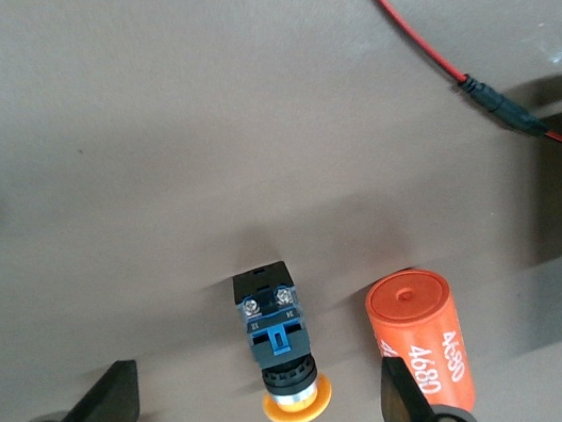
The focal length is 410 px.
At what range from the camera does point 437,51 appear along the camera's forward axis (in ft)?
0.662

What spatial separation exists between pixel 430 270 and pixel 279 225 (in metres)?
0.100

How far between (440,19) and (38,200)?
0.208 metres

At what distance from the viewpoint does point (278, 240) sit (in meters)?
0.221

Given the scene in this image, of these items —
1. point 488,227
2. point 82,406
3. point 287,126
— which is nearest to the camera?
point 82,406

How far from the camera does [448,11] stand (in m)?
0.196

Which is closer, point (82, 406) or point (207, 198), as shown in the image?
point (82, 406)

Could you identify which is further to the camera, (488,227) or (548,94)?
(488,227)

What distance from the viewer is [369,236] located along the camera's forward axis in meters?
0.231

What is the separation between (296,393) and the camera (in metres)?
0.211

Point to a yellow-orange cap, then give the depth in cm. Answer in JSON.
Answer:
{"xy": [300, 414], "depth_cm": 21.7}

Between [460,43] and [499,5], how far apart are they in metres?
0.026

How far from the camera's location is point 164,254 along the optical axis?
0.211m

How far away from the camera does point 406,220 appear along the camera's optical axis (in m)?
0.232

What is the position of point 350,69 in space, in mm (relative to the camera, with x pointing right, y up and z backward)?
(33, 68, -197)

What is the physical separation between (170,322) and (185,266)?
3.4cm

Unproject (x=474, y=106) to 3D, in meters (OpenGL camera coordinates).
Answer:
(0.102, 0.055, -0.215)

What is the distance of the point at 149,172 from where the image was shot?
0.641ft
